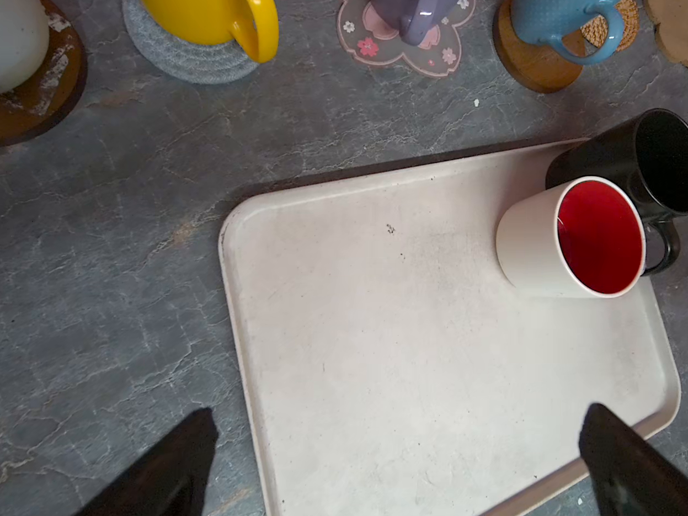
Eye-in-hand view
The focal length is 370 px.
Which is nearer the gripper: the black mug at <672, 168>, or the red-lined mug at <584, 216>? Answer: red-lined mug
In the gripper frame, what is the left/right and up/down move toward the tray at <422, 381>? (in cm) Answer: right: 1.9, then down: 15.6
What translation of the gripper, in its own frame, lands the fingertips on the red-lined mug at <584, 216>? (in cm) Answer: right: 16.0, then down: 5.7, then forward: 22.1
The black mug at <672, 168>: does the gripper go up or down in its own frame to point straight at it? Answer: down
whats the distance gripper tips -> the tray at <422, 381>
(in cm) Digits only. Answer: 21.4
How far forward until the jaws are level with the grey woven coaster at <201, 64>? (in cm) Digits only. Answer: 23.5
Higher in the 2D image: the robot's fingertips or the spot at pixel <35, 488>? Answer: the robot's fingertips
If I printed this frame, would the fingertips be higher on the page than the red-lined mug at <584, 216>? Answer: no
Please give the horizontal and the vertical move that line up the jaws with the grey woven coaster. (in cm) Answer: left: 14.7, then up: 5.6
